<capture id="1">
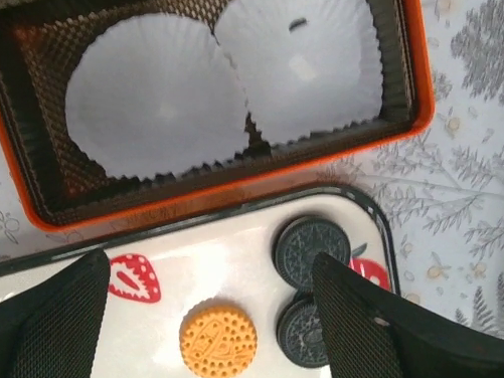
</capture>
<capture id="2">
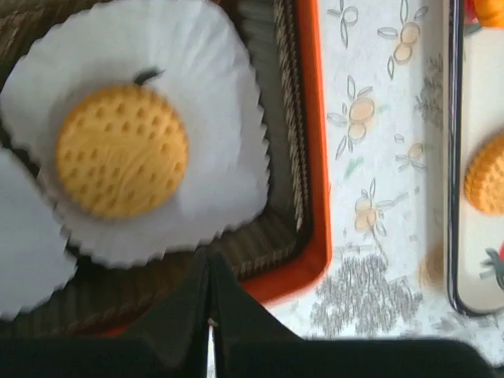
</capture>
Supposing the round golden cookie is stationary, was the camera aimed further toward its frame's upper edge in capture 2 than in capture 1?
no
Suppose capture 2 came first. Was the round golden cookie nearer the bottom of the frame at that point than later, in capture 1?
no
